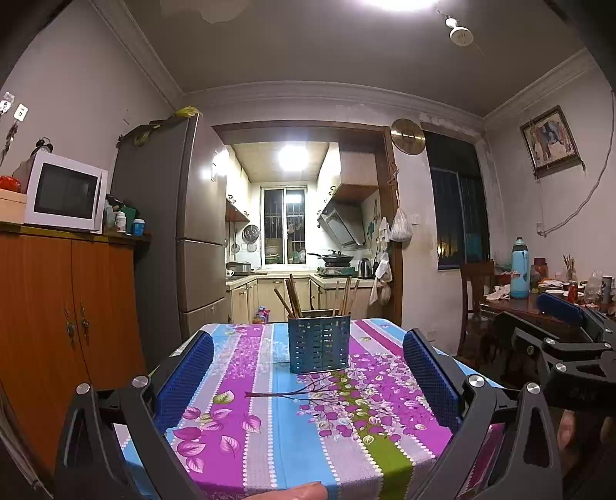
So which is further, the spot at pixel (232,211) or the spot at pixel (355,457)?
The spot at pixel (232,211).

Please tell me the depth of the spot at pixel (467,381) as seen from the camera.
6 cm.

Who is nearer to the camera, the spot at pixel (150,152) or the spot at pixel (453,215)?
The spot at pixel (150,152).

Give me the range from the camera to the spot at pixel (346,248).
311 cm.

